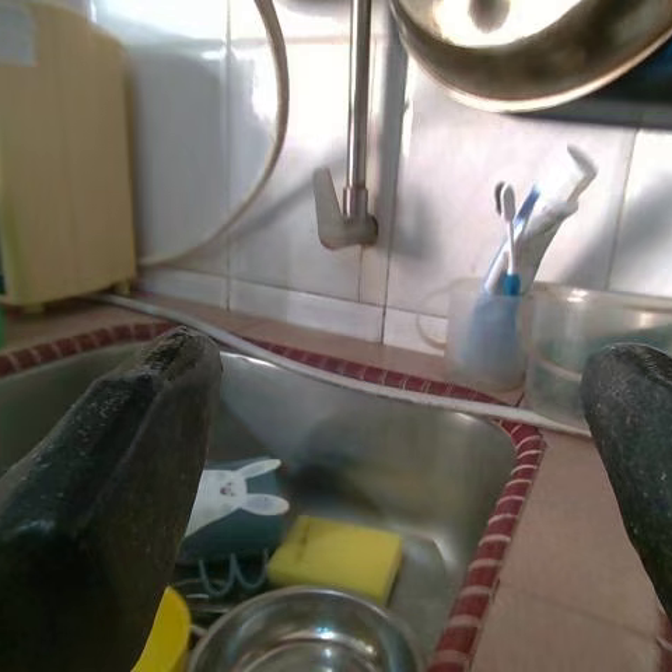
Measure longest side of the yellow sponge at x=331, y=553.
(1) 1 inch
(2) 8 inches
(3) 4 inches
(4) 2 inches
3
How far does the bowl at x=290, y=629 sit from the yellow sponge at x=331, y=553?
(1) 6 inches
(2) 3 inches
(3) 4 inches
(4) 8 inches
2
How far back from the lens is the yellow sponge at x=331, y=553?
(1) 8 inches
(2) 4 inches
(3) 18 inches
3
